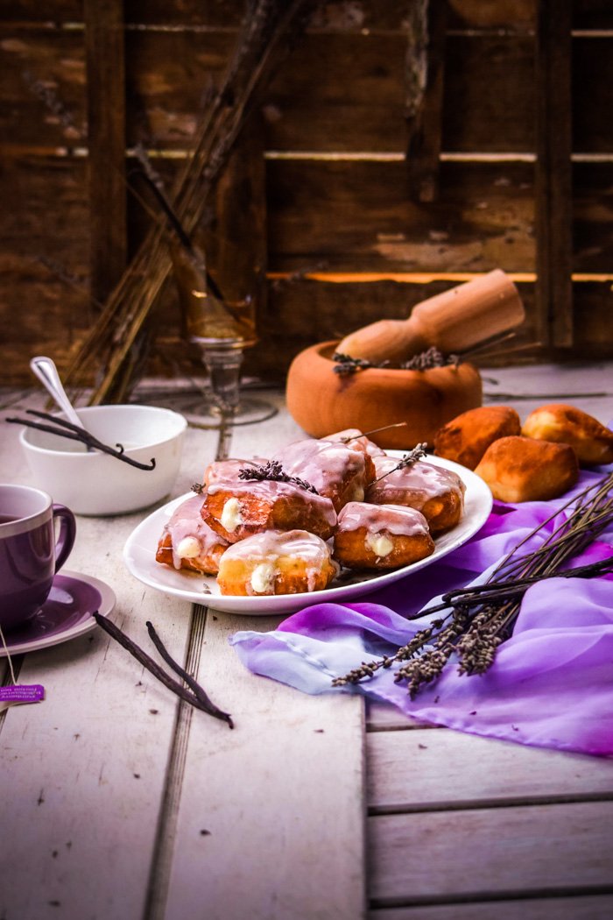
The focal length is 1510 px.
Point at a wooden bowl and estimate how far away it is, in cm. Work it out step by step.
Position in the image: (377, 399)
Edges: (288, 392), (481, 404)
Apparent span = sqrt((481 - 288)**2 + (404 - 392)**2) = 193 px
True span ~ 16.8 cm
Distance = focal length * true span / apparent span = 1510 * 16.8 / 193 = 131.4 cm
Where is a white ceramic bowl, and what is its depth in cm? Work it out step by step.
Position in the image: (103, 470)
Edges: (33, 475), (182, 443)
Apparent span = sqrt((182 - 33)**2 + (475 - 443)**2) = 152 px
True span ~ 11.8 cm
Distance = focal length * true span / apparent span = 1510 * 11.8 / 152 = 117.2 cm
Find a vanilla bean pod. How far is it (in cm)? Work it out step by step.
Position in the image: (78, 436)
Edges: (4, 420), (153, 467)
Apparent span = sqrt((153 - 4)**2 + (467 - 420)**2) = 156 px
True span ~ 12.0 cm
Distance = focal length * true span / apparent span = 1510 * 12.0 / 156 = 116.2 cm
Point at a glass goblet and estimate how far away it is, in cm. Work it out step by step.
Position in the image: (217, 346)
Edges: (195, 251), (236, 423)
Apparent span = sqrt((236 - 195)**2 + (423 - 251)**2) = 177 px
True span ~ 17.1 cm
Distance = focal length * true span / apparent span = 1510 * 17.1 / 177 = 145.9 cm
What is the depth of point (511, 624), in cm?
96.6
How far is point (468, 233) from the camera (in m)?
1.631
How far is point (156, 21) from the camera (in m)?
1.568
